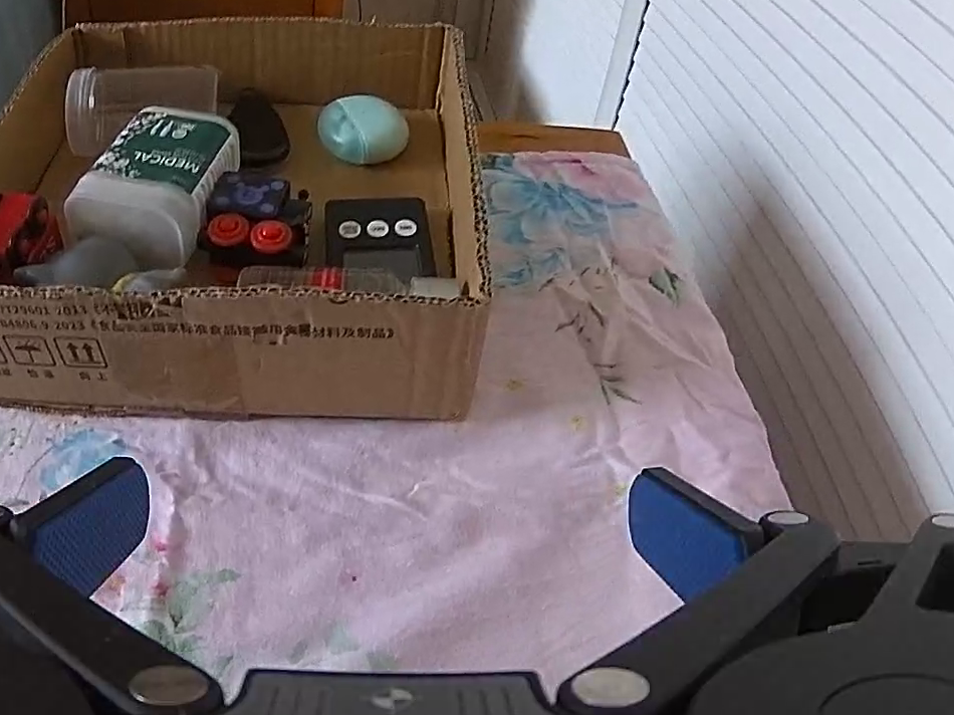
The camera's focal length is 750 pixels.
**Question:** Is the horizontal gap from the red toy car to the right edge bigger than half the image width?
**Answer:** Yes

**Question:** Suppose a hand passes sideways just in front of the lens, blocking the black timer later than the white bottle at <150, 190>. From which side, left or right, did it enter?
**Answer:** Left

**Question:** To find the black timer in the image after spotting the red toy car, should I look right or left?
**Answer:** Right

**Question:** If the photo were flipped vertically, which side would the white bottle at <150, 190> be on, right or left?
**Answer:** Left

